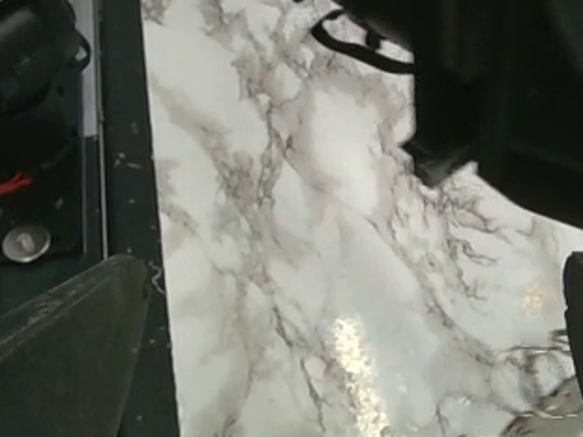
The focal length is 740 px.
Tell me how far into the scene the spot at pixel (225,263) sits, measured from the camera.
50.3 centimetres
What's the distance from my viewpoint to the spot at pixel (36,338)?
10.8 centimetres
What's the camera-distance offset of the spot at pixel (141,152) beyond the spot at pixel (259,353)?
10.6 centimetres
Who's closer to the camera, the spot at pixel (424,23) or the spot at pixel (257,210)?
the spot at pixel (424,23)
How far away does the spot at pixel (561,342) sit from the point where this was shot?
45.3 centimetres
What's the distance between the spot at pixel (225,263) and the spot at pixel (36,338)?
39.5 centimetres
